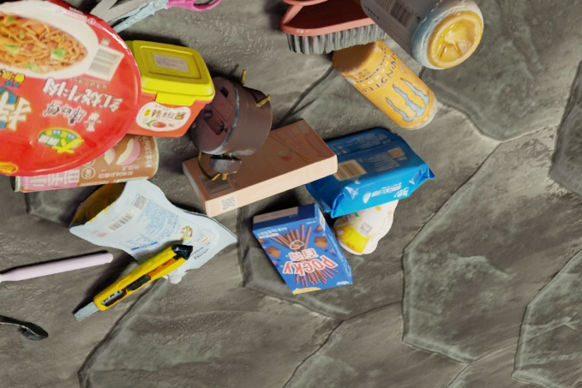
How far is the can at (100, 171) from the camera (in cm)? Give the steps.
Edge pixels: (13, 178), (159, 159)
Real span ≈ 15.1 cm
Apparent span = √((159 - 13)² + (178 - 159)²) = 147 px
Focal length ≈ 790 px
Distance = focal length × real span / apparent span = 790 × 15.1 / 147 = 81.1 cm
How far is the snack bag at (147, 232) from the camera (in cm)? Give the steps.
Edge pixels: (88, 196), (213, 256)
Real span ≈ 16.3 cm
Apparent span = √((213 - 88)² + (256 - 196)²) = 139 px
Distance = focal length × real span / apparent span = 790 × 16.3 / 139 = 92.6 cm
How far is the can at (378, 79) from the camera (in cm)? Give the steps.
Edge pixels: (348, 47), (430, 122)
Real span ≈ 12.8 cm
Apparent span = √((430 - 348)² + (122 - 47)²) = 111 px
Distance = focal length × real span / apparent span = 790 × 12.8 / 111 = 91.1 cm
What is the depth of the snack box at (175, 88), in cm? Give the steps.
Edge pixels: (170, 44), (170, 137)
Real span ≈ 9.4 cm
Apparent span = 137 - 44 = 93 px
Distance = focal length × real span / apparent span = 790 × 9.4 / 93 = 79.8 cm
